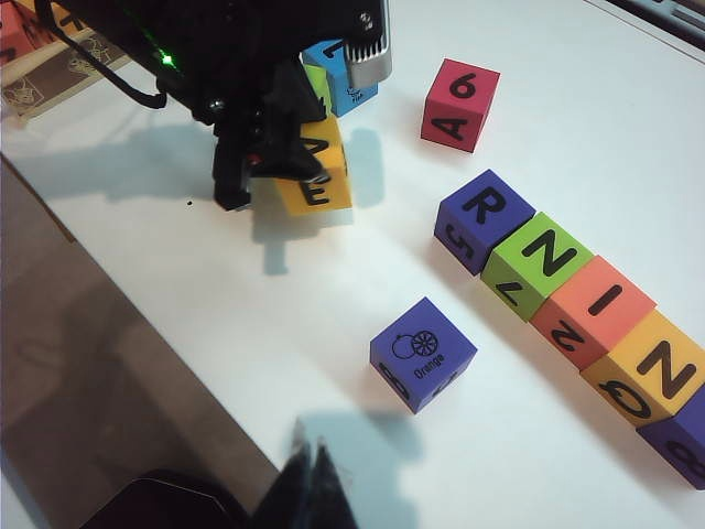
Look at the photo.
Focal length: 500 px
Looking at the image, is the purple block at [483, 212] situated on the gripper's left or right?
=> right
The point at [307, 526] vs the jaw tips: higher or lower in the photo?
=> lower
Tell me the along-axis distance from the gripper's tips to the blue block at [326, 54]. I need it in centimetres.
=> 41.9cm
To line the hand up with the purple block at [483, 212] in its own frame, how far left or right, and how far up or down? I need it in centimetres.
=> right: 9.6cm / down: 8.1cm
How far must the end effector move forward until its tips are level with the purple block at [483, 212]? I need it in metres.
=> 0.278m
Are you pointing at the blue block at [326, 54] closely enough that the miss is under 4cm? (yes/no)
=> yes
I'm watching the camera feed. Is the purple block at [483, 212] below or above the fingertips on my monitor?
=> above
